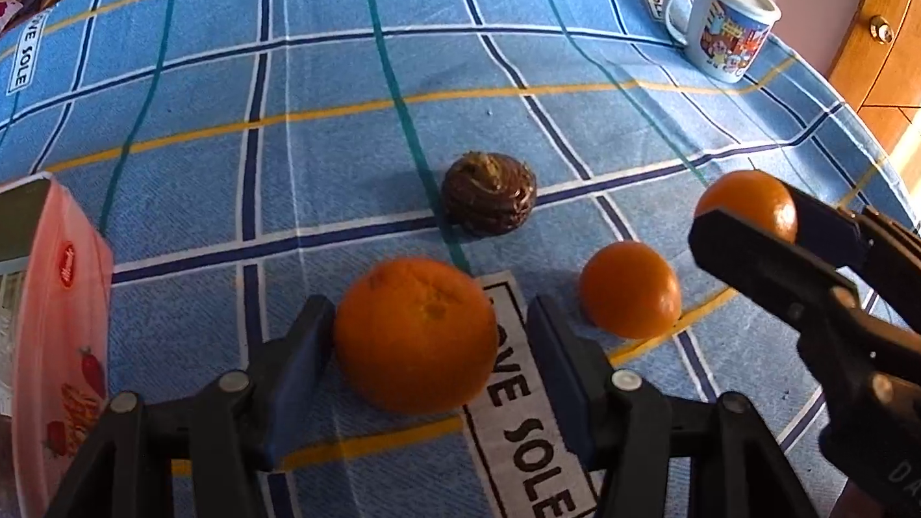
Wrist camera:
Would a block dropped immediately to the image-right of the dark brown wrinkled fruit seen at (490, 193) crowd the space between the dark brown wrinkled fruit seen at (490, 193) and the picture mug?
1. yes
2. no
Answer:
1. yes
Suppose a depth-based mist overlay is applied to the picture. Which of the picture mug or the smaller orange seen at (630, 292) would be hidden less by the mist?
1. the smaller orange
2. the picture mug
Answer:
1. the smaller orange
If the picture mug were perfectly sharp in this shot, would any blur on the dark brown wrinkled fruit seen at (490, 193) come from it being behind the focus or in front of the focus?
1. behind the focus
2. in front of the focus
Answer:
2. in front of the focus
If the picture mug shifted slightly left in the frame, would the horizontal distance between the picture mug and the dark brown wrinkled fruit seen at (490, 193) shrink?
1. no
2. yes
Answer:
2. yes
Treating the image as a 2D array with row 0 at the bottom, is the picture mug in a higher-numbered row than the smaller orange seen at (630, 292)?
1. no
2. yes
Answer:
2. yes
